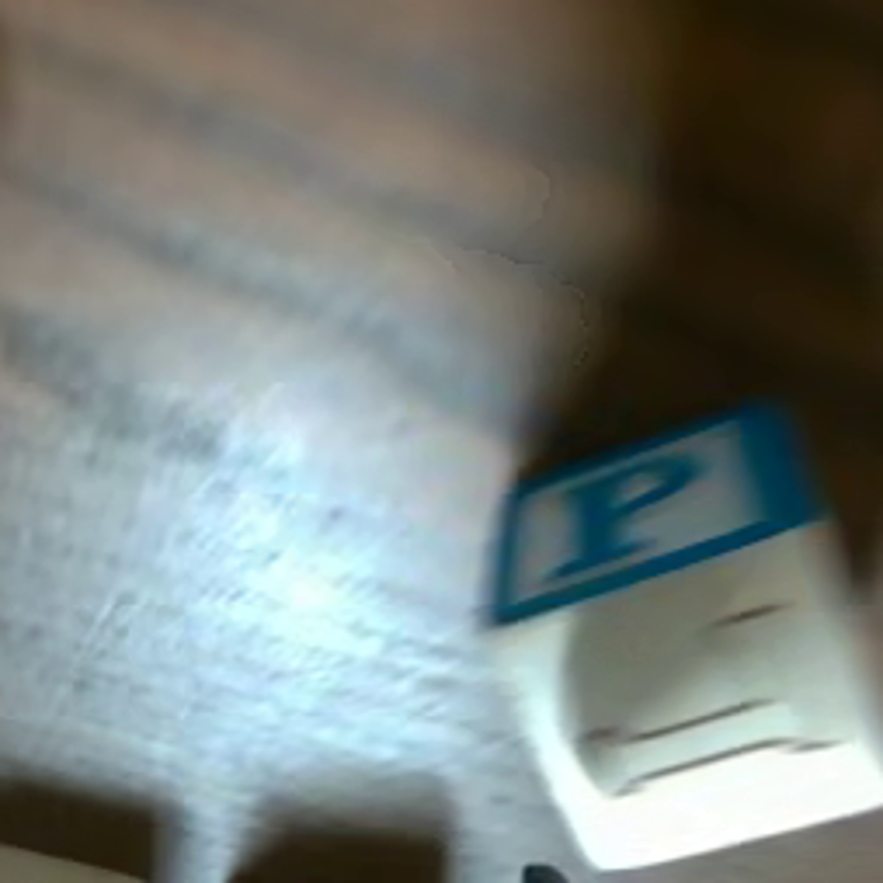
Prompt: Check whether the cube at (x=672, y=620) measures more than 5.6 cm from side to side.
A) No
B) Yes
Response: A) No

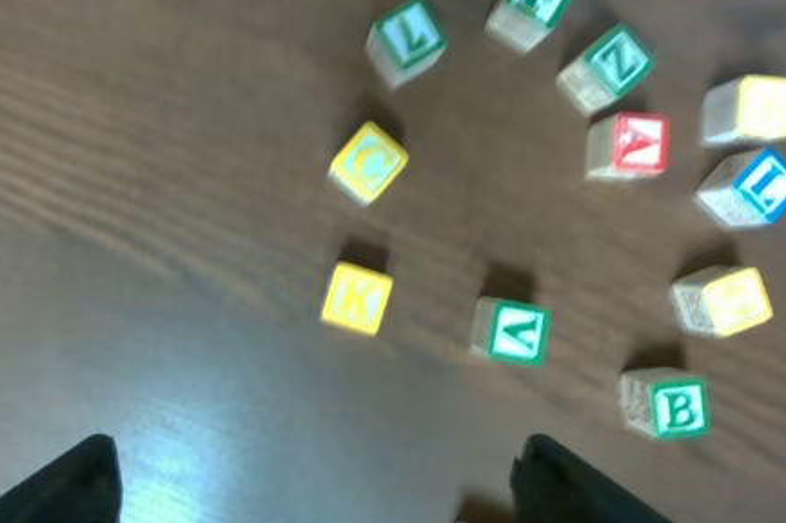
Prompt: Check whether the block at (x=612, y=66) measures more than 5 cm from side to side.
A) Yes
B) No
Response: B) No

